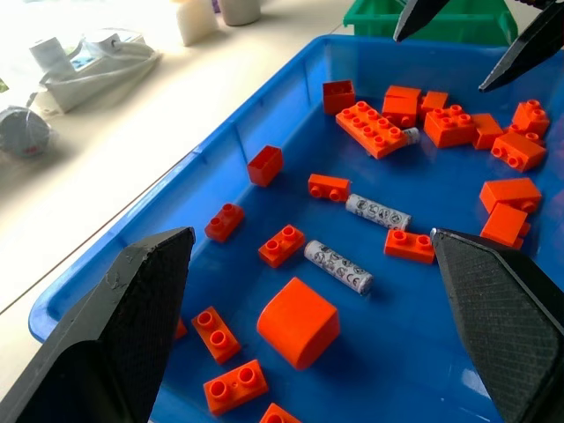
Question: How far is pixel x=484, y=324 from where the picture was taken in inches? No need to be exact. Just the number.
Answer: 3

Question: How far off is pixel x=208, y=311 from whoever took this picture in inches? No need to be exact. Just the number.
Answer: 8

Question: Can you tell how far pixel x=200, y=205 is from the camera in inches? No need to be exact. Just the number.
Answer: 10

Question: how far is it pixel x=301, y=120 to pixel x=164, y=154
Measure in inches. No need to be exact. Just the number.
Answer: 5

Question: Say the depth of pixel x=164, y=154. Measure in inches. No need to be exact. Just the number.
Answer: 13

Question: How far apart, point to point, are pixel x=484, y=324 and pixel x=275, y=356 in inches? No need to be exact. Just the number.
Answer: 5

